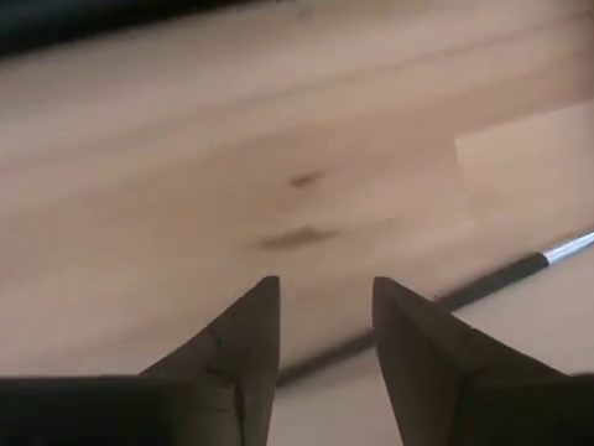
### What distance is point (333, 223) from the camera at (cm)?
Approximately 13.7 centimetres.

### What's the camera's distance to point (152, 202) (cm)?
It's roughly 13.3 centimetres from the lens.

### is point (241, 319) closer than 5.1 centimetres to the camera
no

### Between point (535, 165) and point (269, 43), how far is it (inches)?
I get 4.1 inches.

